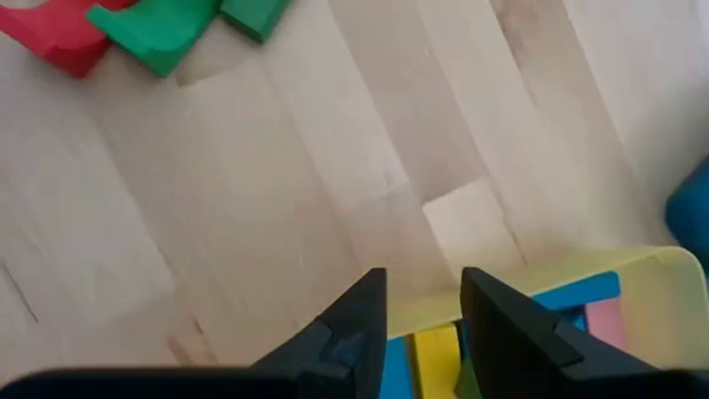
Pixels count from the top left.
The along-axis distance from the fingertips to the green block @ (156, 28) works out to 12.2 centimetres.
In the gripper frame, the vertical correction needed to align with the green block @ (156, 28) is 7.5 centimetres up.
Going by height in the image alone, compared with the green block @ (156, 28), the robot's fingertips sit lower.
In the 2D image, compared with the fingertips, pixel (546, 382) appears lower.
